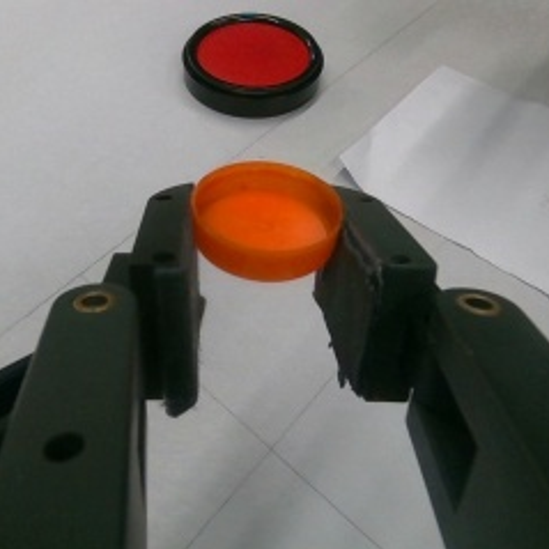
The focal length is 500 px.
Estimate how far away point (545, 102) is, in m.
0.248
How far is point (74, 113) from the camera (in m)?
0.234
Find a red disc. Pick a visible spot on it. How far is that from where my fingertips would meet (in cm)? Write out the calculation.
Where the fingertips would meet: pixel (247, 254), depth ≈ 10.8 cm
Red disc: pixel (253, 53), depth ≈ 24.3 cm
Ahead = object depth − fingertip depth = 24.3 − 10.8 = 13.5 cm
Right of the fingertips ≈ 0.9 cm
Down from the fingertips ≈ -10.4 cm
Straight-line distance = √(ahead² + right² + down²) = √(13.5² + 0.9² + (-10.4)²) = 17.1 cm
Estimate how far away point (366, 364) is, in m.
0.088
